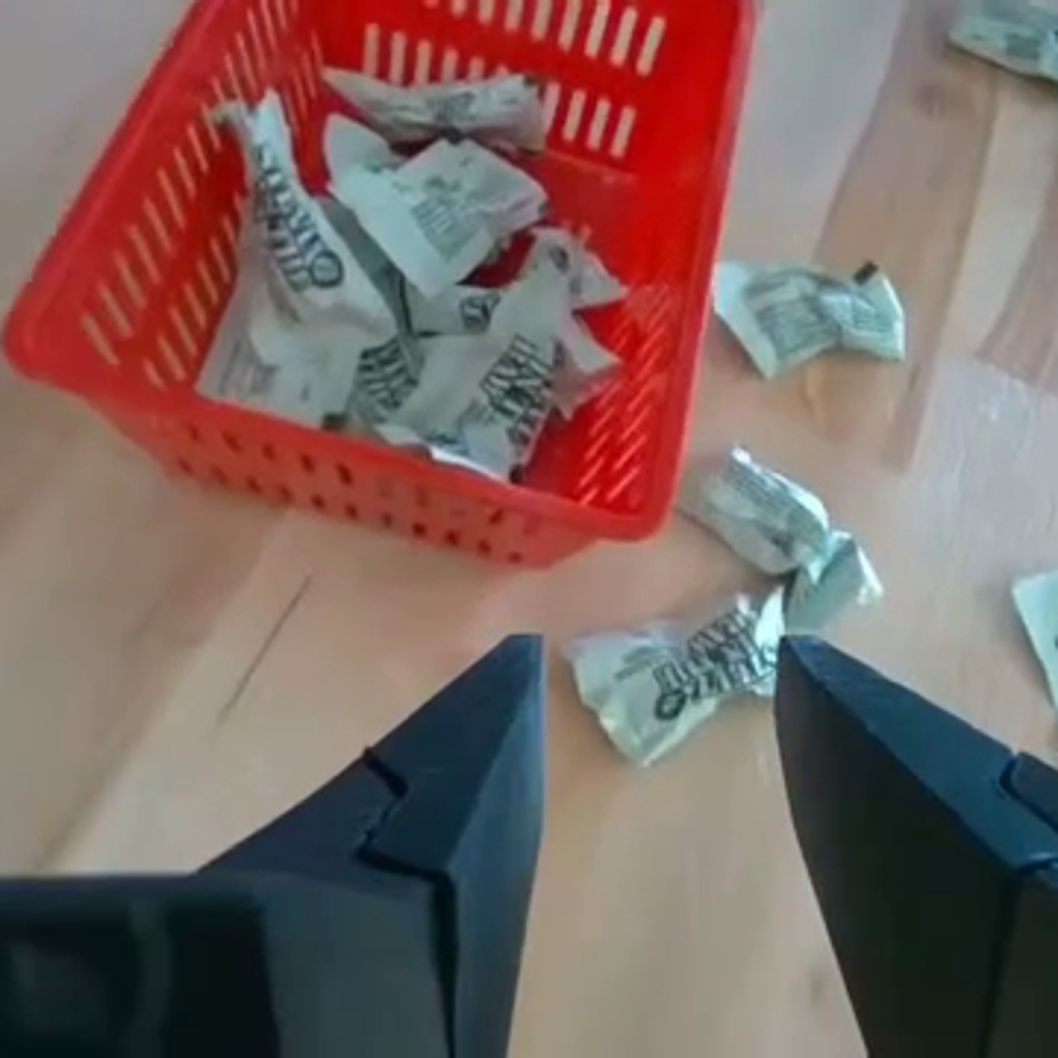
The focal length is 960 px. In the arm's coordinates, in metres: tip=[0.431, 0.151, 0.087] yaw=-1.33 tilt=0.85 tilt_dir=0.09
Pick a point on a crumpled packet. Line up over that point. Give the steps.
Crumpled packet: at (671, 677)
Going straight down, the gripper lands at: (562, 831)
Offset right in the image ≈ 0.022 m
Offset up in the image ≈ 0.031 m
Image right, in the arm's axes = (cos(yaw), sin(yaw)) = (cos(-1.33), sin(-1.33)) = (0.238, -0.971)
Image up, in the arm's axes = (-sin(yaw), cos(yaw)) = (0.971, 0.238)
Move = offset right · image right + offset up · image up = 0.022 · (0.238, -0.971) + 0.031 · (0.971, 0.238) = (0.035, -0.014) m
New position = tip + move = (0.431, 0.151) + (0.035, -0.014) = (0.466, 0.137) m
Length of the move = √(0.035² + (-0.014)²) = 0.038 m
Lined up before the move (within 0.02 m)? 0.038 ≥ 0.02, so no
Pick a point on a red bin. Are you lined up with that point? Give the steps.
Red bin: at (395, 268)
Going straight down, the gripper lands at: (562, 831)
Offset right in the image ≈ -0.043 m
Offset up in the image ≈ 0.117 m
Image right, in the arm's axes = (cos(yaw), sin(yaw)) = (cos(-1.33), sin(-1.33)) = (0.238, -0.971)
Image up, in the arm's axes = (-sin(yaw), cos(yaw)) = (0.971, 0.238)
Move = offset right · image right + offset up · image up = -0.043 · (0.238, -0.971) + 0.117 · (0.971, 0.238) = (0.103, 0.070) m
New position = tip + move = (0.431, 0.151) + (0.103, 0.070) = (0.534, 0.221) m
Length of the move = √(0.103² + 0.070²) = 0.125 m
Lined up (within 0.02 m)? 0.125 ≥ 0.02, so no
